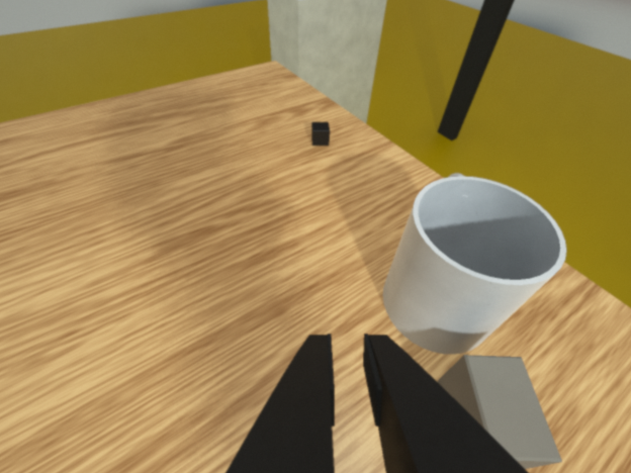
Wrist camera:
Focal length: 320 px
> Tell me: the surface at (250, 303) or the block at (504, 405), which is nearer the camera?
block at (504, 405)
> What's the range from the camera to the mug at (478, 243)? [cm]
25.2
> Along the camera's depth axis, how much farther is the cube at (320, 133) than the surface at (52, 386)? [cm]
17.7
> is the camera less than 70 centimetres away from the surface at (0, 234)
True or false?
True
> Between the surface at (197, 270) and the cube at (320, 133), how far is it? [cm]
21.9
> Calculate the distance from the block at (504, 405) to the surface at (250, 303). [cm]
17.9
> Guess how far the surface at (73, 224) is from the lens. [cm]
30.5
